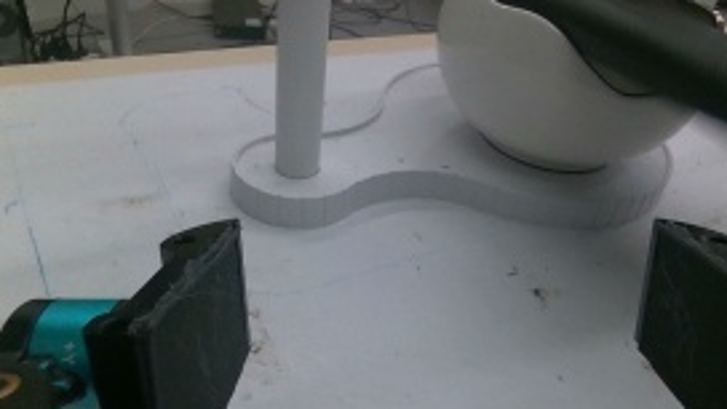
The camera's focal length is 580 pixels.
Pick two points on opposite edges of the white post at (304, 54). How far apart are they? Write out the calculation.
Actual span ≈ 1.8 cm
Edge pixels: (279, 54), (324, 54)
Span in pixels = 324 − 279 = 45 px
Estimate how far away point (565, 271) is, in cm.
25.9
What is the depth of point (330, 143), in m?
0.290
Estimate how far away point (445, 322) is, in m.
0.223
